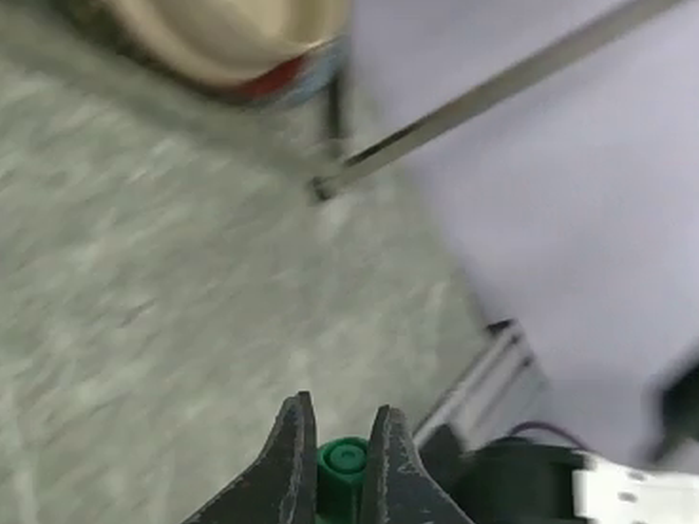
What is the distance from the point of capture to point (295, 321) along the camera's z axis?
57.0 cm

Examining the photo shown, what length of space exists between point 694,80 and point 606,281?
0.21 m

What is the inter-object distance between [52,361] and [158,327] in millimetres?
75

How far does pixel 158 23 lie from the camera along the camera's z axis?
19.35 inches

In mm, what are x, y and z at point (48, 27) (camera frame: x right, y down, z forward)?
(-168, -130, 437)

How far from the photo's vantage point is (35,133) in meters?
0.46

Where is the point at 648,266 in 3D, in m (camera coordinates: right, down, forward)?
(0.293, 0.005, 0.717)

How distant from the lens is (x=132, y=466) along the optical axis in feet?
1.42

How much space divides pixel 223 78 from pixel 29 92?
0.403 feet

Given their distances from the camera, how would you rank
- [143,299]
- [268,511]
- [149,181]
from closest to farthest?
[268,511] < [143,299] < [149,181]

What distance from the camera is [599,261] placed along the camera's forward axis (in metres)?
0.74

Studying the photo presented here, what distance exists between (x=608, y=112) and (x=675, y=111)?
5.8 cm

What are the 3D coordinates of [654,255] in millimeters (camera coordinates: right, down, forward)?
(296, -6, 711)

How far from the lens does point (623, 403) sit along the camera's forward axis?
78.5 centimetres

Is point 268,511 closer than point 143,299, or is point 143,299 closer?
point 268,511

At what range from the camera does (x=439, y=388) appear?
680mm

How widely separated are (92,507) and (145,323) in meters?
0.12

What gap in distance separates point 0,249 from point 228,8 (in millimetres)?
192

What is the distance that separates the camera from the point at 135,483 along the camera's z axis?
42.9cm

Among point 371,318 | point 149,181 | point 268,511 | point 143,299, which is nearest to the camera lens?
point 268,511

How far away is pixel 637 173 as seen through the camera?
69.2cm

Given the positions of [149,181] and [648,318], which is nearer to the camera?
[149,181]

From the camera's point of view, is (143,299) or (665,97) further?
(665,97)
